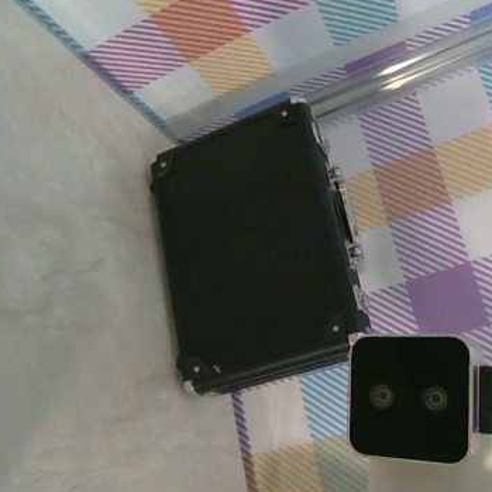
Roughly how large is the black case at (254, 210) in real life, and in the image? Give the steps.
Real size ≈ 29.8 cm
Endpoints: (241, 120), (278, 376)
Size in the image = sqrt((278 - 241)^2 + (376 - 120)^2) = 259 px
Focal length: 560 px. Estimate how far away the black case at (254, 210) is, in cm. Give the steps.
Depth = focal length * real size / size in the image = 560 * 29.8 / 259 = 64.4 cm
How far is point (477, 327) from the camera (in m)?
0.70
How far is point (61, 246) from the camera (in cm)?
49.1
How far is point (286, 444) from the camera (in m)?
0.76
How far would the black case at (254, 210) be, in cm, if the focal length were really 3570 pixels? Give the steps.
Depth = focal length * real size / size in the image = 3570 * 29.8 / 259 = 410.8 cm
